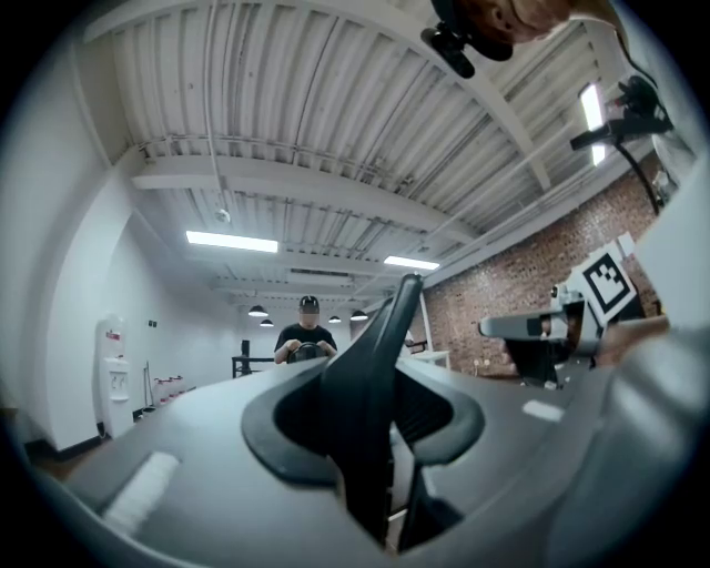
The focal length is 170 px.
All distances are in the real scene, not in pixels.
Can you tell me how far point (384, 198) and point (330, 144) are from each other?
33.95 inches

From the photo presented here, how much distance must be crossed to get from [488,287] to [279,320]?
5.882 metres

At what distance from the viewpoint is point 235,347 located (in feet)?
15.250

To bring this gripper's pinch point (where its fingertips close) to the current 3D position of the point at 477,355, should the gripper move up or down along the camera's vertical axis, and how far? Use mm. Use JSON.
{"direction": "down", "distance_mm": 1473}

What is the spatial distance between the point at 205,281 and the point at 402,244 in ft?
15.182

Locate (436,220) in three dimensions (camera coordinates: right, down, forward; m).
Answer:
(1.137, -0.889, 2.256)

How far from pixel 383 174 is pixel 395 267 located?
8.282ft

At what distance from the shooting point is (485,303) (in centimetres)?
284.8

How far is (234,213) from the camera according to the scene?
6.553 ft

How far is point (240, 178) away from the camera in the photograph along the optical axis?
48.17 inches

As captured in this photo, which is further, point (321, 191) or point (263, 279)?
point (263, 279)

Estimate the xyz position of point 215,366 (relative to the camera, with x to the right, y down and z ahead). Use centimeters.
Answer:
(-388.2, 233.9, 342.5)

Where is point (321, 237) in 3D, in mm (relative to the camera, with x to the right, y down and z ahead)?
(-670, -757, 2872)

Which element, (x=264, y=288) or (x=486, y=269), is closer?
(x=486, y=269)

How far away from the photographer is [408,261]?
8.913ft

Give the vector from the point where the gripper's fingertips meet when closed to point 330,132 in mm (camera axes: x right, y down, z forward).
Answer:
(-286, -1477, 1177)

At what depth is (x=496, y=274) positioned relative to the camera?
2.687 m

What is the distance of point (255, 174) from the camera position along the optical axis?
4.226ft

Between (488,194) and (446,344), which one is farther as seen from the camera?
(446,344)

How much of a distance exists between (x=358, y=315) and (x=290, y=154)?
4230mm

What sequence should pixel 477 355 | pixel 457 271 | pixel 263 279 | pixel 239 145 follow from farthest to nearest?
pixel 263 279 > pixel 457 271 > pixel 477 355 > pixel 239 145

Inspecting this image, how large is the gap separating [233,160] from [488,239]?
401.8 cm

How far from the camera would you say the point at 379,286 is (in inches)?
198.71

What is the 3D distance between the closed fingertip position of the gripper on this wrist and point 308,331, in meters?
1.480

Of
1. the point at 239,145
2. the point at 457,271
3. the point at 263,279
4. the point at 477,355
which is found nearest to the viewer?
the point at 239,145

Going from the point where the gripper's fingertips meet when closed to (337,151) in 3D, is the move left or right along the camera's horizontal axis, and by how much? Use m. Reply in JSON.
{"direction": "left", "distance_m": 0.229}

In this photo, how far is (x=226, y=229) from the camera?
2242mm
